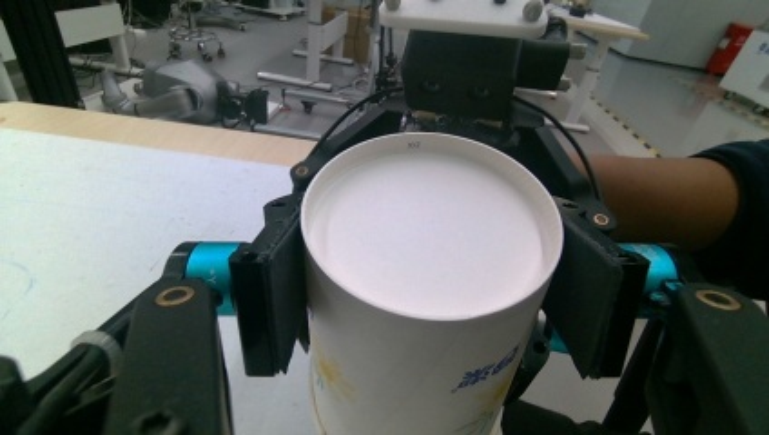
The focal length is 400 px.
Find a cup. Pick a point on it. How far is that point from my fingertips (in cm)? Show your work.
Where the fingertips would meet: at (418, 243), depth ≈ 11.4 cm
Cup: at (427, 263), depth ≈ 8.2 cm
Forward = object depth - fingertip depth = 8.2 - 11.4 = -3.2 cm
Right of the fingertips ≈ -0.1 cm
Down from the fingertips ≈ 0.2 cm
Straight-line distance = √(forward² + right² + down²) = √((-3.2)² + (-0.1)² + 0.2²) = 3.2 cm
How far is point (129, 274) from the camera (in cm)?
28.6
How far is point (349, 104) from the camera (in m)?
2.317
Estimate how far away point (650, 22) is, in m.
4.411
